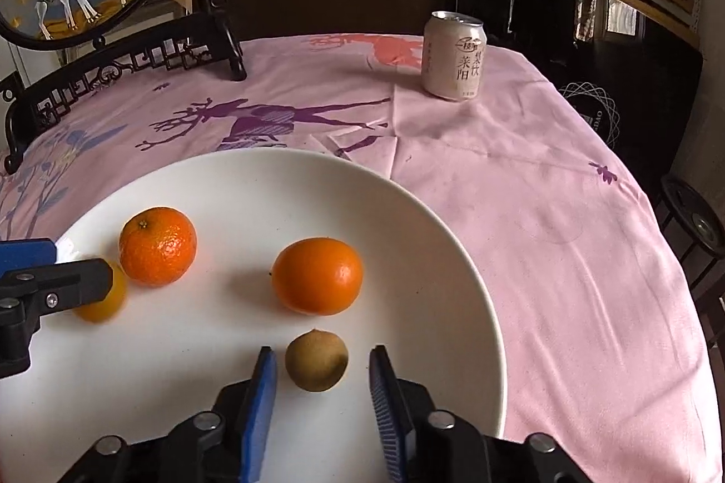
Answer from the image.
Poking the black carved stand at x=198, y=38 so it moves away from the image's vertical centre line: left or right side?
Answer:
right
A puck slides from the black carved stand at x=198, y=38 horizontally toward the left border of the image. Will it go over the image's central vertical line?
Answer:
no
